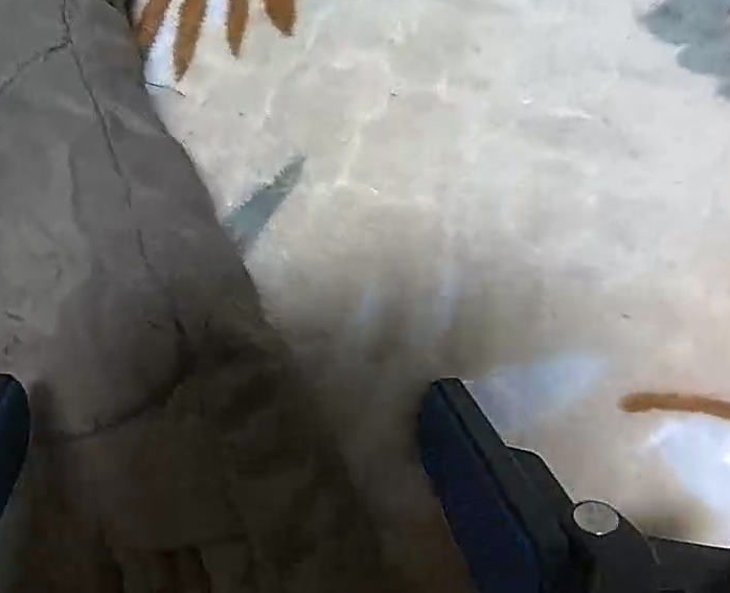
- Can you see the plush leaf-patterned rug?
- yes
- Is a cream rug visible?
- yes
